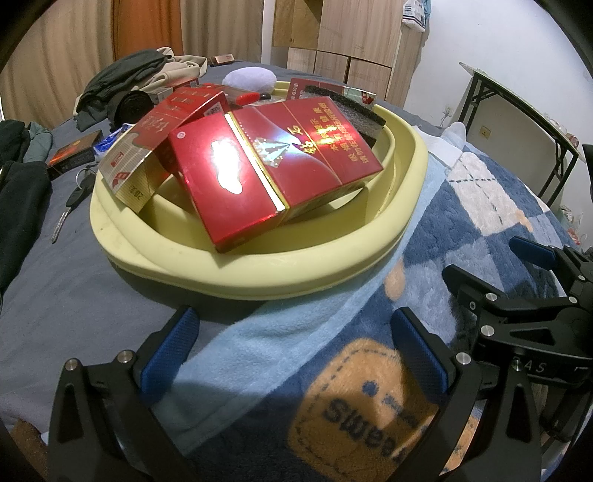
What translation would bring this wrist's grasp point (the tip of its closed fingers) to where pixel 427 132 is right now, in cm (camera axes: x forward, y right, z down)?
(11.3, 18.1, -18.7)

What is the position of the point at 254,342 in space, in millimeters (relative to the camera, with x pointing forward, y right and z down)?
(86, -16, 40)

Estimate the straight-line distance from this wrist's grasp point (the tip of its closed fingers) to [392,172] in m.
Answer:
0.10

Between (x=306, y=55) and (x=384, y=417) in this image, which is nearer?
(x=384, y=417)

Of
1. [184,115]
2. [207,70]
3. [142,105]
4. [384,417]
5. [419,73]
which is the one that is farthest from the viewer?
[419,73]

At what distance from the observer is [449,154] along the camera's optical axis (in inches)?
8.19

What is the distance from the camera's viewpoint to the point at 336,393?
0.08 m

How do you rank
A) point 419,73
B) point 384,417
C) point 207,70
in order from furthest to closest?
point 419,73 → point 207,70 → point 384,417

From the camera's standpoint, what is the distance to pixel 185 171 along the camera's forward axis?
0.07m

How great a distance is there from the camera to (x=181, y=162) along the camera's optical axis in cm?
7.2

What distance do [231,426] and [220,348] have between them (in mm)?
34

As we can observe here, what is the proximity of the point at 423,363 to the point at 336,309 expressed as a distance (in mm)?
43

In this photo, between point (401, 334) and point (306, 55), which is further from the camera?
point (306, 55)

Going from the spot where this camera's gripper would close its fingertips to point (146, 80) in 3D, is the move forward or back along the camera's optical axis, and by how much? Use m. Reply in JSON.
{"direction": "forward", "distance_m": 0.157}

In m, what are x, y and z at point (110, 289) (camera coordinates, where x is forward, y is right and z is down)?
(0.100, -0.108, 0.027)

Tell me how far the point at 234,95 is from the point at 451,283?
20.1 centimetres

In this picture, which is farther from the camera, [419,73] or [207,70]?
[419,73]

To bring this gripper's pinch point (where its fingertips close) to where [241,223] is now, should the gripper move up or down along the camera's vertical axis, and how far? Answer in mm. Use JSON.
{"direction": "up", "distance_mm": 41}

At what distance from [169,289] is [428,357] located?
0.406 feet

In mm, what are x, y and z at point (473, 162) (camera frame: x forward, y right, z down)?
(205, 224, -102)

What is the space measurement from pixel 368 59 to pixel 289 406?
1.88m

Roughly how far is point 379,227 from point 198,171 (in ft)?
0.23

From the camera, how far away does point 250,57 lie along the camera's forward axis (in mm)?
1381

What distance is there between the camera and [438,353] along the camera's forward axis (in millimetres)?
64

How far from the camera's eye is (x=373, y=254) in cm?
8.2

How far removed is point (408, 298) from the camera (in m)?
0.11

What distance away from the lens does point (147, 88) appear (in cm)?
28.3
